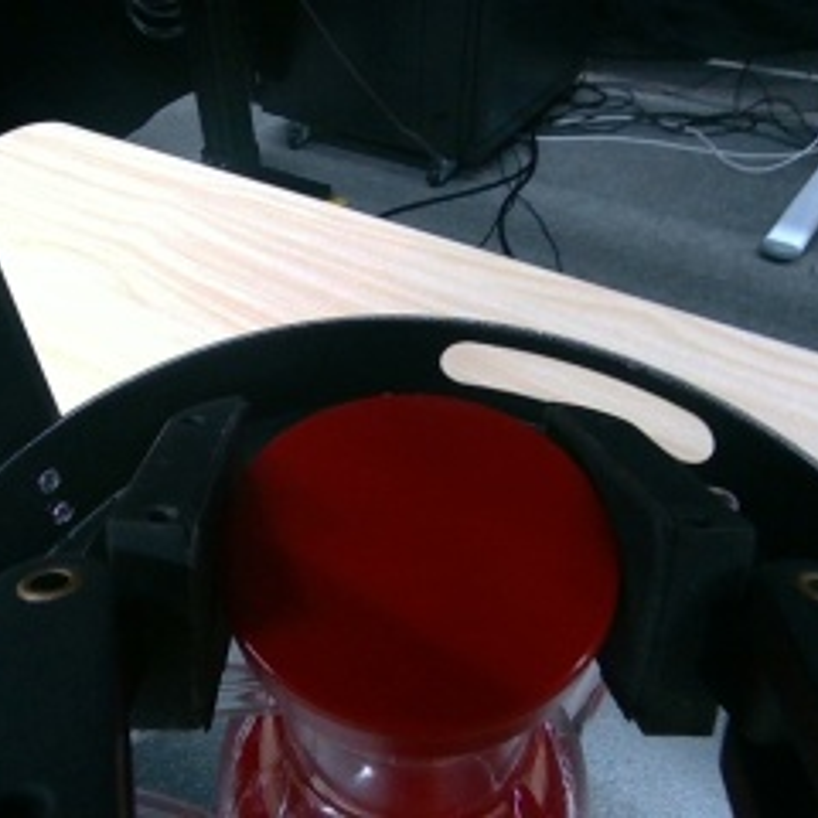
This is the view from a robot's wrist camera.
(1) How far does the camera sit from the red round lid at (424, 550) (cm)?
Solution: 7.9 cm
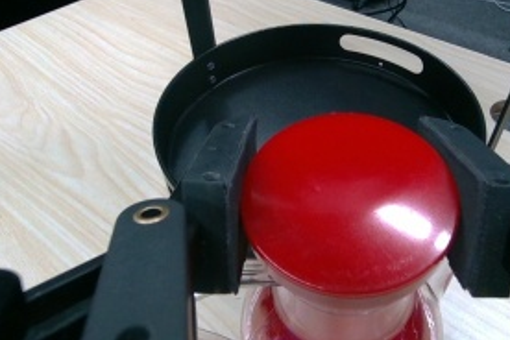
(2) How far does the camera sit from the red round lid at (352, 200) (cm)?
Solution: 7.8 cm
